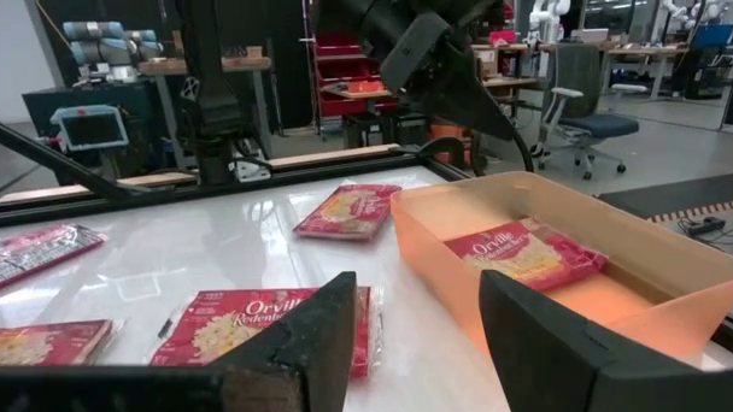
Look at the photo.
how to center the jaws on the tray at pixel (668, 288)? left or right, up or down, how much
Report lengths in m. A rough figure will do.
right by 0.23 m and down by 0.11 m
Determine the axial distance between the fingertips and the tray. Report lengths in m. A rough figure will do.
0.19 m
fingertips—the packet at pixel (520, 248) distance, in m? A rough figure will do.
0.32 m
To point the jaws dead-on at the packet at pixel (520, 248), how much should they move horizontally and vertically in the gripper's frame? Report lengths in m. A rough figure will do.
right by 0.13 m and down by 0.12 m
